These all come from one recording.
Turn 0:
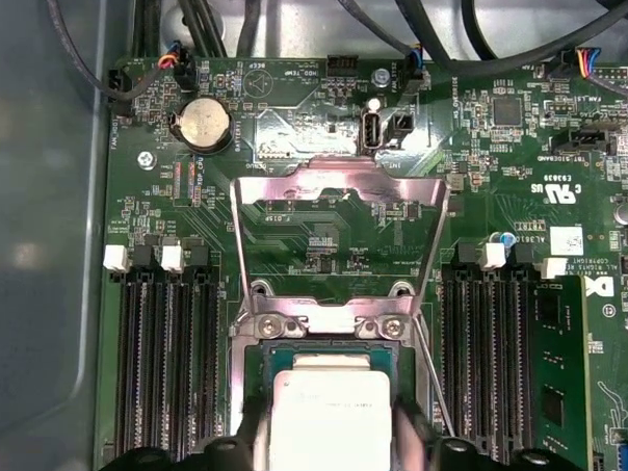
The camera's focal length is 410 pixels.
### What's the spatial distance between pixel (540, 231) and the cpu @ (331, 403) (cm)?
10.6

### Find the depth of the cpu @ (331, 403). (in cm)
14.8

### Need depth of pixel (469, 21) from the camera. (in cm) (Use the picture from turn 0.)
17.8

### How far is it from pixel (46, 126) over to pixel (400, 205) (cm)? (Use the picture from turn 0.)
12.8

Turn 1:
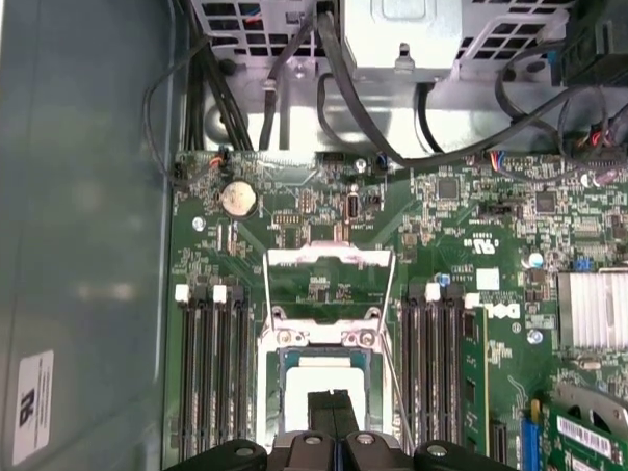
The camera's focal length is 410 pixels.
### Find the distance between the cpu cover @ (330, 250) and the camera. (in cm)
23.5

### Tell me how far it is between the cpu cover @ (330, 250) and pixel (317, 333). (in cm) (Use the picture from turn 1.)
4.7

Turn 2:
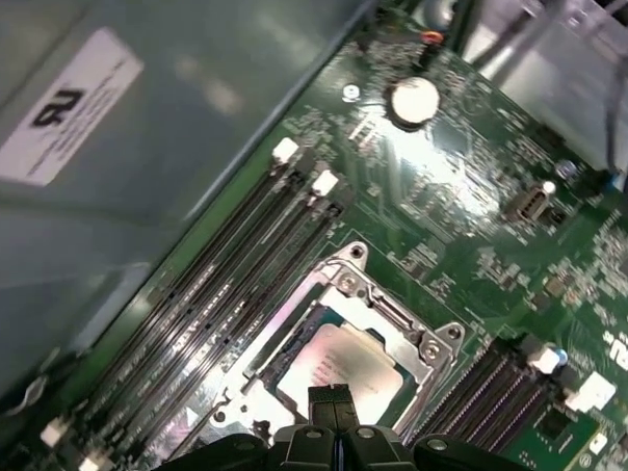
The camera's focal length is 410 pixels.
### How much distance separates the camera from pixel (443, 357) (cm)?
17.7

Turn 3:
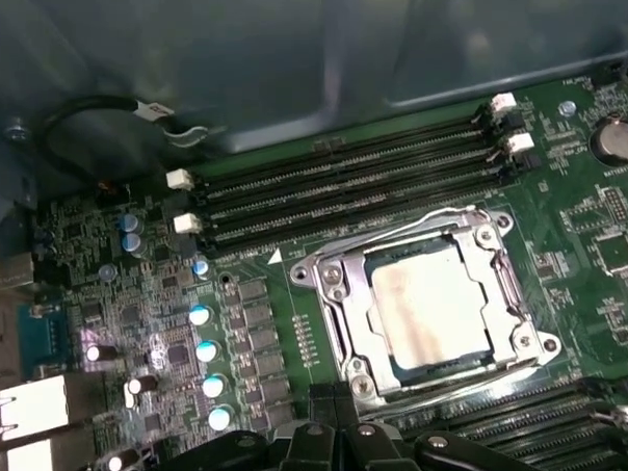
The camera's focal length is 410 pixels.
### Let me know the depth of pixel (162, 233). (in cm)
18.3

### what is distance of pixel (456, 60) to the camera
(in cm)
17.3

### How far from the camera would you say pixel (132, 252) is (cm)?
17.3

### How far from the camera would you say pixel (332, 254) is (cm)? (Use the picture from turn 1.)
23.4

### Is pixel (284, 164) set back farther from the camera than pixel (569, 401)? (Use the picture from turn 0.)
yep

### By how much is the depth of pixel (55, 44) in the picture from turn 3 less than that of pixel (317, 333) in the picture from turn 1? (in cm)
11.4

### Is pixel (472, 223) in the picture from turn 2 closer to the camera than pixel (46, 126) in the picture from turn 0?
nope

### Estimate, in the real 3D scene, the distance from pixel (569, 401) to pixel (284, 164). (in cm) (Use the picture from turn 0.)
13.0

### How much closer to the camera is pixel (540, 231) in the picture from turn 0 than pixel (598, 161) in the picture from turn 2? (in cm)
3.0

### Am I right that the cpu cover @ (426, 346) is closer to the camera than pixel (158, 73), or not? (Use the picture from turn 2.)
nope

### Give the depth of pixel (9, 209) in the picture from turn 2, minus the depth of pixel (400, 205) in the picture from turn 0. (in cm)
-9.1

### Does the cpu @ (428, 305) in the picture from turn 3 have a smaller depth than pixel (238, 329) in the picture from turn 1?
yep

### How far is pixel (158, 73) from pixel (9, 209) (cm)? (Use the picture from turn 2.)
3.9

